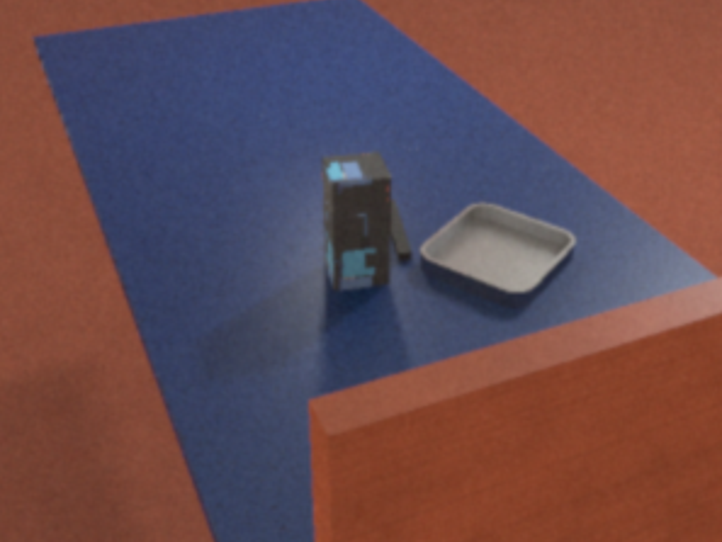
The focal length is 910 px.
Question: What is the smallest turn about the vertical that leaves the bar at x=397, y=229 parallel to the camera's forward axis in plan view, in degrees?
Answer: 8 degrees

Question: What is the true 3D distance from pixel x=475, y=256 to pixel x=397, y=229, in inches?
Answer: 4 inches

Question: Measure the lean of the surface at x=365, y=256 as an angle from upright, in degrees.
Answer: 0 degrees

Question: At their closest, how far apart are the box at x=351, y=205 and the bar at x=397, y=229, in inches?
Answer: 1 inch

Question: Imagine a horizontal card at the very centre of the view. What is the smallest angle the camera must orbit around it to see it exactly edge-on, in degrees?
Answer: 35 degrees

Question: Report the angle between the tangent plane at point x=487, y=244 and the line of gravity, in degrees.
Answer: 90 degrees

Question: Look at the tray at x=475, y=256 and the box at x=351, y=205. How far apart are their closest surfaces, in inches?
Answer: 2 inches

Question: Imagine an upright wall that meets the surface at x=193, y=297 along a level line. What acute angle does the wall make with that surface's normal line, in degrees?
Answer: 0 degrees

